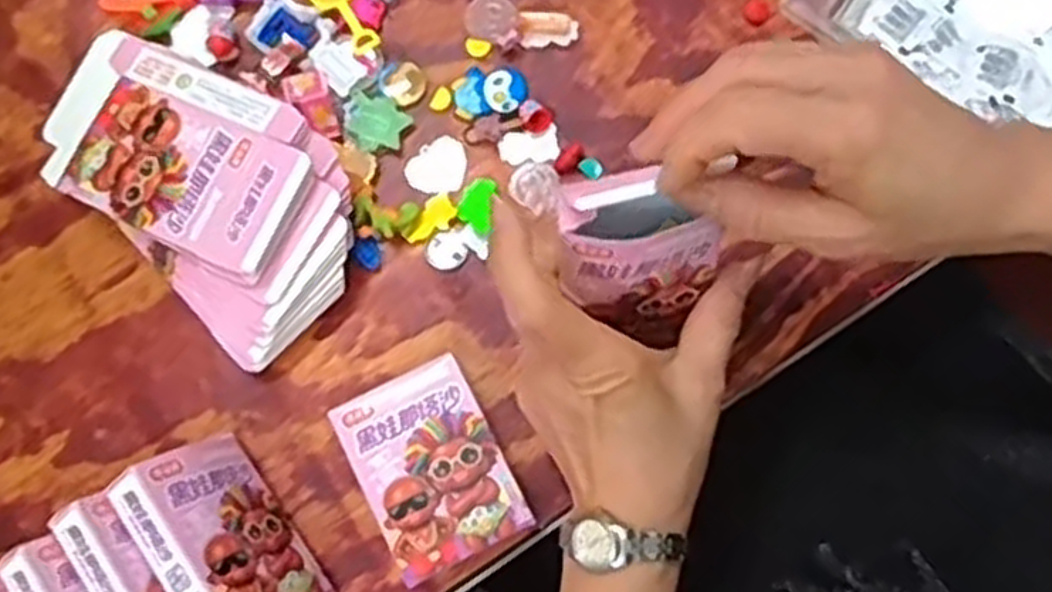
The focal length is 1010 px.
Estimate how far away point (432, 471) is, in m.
0.468
